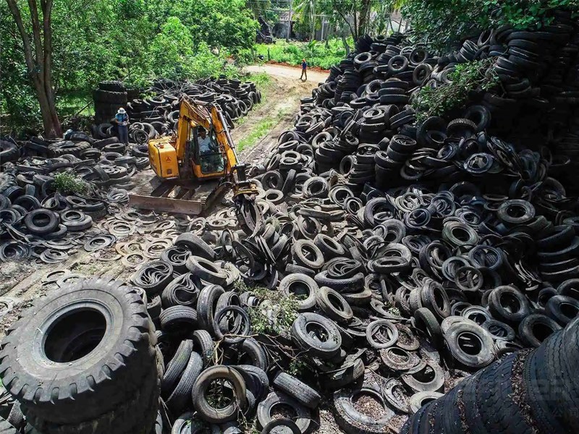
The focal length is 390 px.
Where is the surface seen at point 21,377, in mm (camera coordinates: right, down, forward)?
(-2376, 1420, 3412)

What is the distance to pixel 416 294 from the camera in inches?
249

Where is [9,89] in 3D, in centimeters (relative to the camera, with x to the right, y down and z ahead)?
(-1016, -464, 1398)

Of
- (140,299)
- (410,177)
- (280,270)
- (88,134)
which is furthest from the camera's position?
(88,134)

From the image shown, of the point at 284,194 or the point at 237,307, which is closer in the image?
the point at 237,307

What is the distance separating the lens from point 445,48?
11922mm

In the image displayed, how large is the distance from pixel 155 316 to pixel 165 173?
17.7ft

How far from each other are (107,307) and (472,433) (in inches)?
141

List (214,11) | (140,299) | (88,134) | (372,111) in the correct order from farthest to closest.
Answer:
(214,11), (88,134), (372,111), (140,299)

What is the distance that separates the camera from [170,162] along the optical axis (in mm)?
10141

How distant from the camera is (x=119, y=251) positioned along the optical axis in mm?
8406

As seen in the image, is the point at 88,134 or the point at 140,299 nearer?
the point at 140,299

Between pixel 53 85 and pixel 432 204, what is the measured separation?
15.5 metres

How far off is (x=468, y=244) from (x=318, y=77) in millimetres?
23137

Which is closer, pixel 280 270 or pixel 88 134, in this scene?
pixel 280 270

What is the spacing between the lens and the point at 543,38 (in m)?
8.85

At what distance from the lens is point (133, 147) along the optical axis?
13.2m

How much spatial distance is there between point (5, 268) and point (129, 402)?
5.74 meters

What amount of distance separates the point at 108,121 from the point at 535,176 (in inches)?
567

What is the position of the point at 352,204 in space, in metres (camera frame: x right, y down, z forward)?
(1.57, -0.32, 9.65)

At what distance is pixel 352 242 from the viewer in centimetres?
773

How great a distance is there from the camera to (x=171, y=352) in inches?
213

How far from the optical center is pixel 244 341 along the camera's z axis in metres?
5.27
